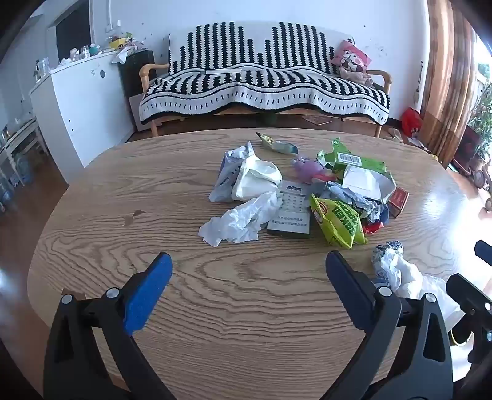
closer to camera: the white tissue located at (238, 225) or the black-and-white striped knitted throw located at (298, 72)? The white tissue, by the look of it.
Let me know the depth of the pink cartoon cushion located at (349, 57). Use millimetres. It's roughly 1009 mm from the lens.
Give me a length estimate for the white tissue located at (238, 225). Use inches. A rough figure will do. around 4 in
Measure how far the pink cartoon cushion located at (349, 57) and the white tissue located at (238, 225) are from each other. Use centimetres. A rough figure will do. That's roughly 162 cm.
